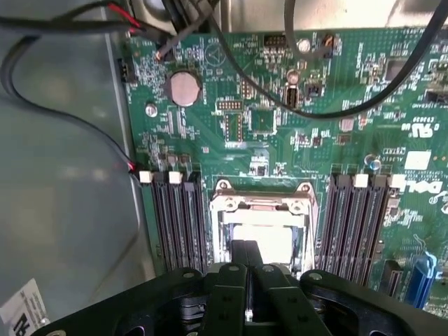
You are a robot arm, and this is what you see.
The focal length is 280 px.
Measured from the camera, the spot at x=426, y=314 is 78 mm away.
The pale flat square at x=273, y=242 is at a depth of 201 mm.
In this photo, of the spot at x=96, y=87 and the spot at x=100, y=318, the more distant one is the spot at x=96, y=87.
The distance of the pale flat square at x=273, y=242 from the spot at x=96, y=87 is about 154 mm.
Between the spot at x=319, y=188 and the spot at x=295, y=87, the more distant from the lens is the spot at x=319, y=188.
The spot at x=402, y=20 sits 153 mm from the camera.
